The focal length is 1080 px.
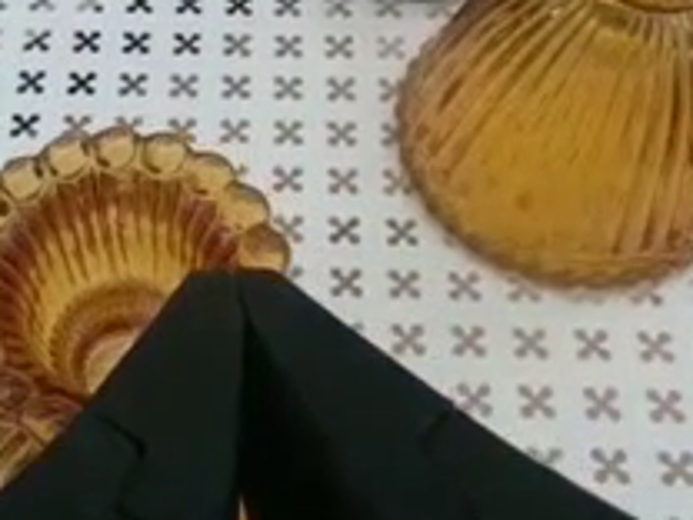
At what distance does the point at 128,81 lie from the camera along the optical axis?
235 millimetres

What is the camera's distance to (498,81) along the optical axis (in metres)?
0.206

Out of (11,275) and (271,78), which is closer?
(11,275)

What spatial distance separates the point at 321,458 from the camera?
0.247ft

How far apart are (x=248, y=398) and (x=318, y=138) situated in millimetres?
152

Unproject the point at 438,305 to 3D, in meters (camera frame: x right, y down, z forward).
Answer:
(0.017, 0.008, 0.220)

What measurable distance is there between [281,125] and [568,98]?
0.207 ft

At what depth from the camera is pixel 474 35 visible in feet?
0.687

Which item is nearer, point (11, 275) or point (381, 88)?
point (11, 275)

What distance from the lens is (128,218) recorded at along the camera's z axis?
12.4 centimetres

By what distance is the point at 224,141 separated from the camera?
231mm

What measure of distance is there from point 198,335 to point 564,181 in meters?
0.131

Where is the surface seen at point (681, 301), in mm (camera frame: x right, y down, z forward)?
(63, 7, 224)

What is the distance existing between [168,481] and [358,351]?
0.088 ft

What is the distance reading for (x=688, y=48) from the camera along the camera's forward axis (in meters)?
0.194

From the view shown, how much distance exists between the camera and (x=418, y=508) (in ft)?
0.214

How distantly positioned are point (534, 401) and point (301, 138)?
7.0 cm

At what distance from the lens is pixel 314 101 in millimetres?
237

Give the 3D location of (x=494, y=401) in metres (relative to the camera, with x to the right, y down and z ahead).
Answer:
(0.026, 0.026, 0.213)
